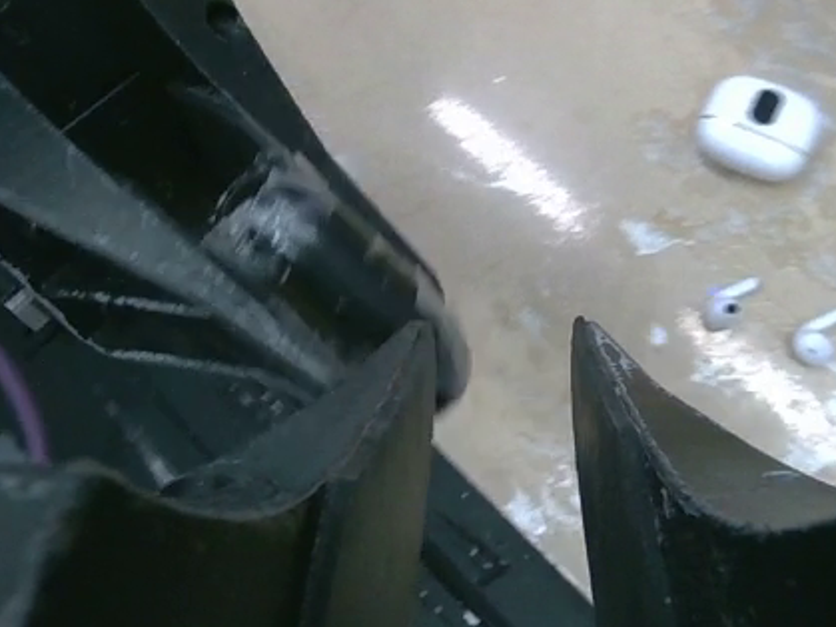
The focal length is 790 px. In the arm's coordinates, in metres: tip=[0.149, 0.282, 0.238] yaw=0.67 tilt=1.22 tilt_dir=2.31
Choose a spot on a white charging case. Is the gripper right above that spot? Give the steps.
White charging case: pixel (759, 130)
Where the gripper would land: (589, 442)
Offset right in the picture ≈ 0.084 m
Offset up in the picture ≈ 0.135 m
Picture right, in the arm's axes = (cos(yaw), sin(yaw)) = (cos(0.67), sin(0.67)) = (0.784, 0.621)
Picture up, in the arm's axes = (-sin(yaw), cos(yaw)) = (-0.621, 0.784)
Move = offset right · picture right + offset up · picture up = 0.084 · (0.784, 0.621) + 0.135 · (-0.621, 0.784) = (-0.018, 0.158) m
Target = tip + move = (0.149, 0.282) + (-0.018, 0.158) = (0.131, 0.440) m
Length of the move = √((-0.018)² + 0.158²) = 0.159 m
Lined up (within 0.02 m)? 0.159 ≥ 0.02, so no
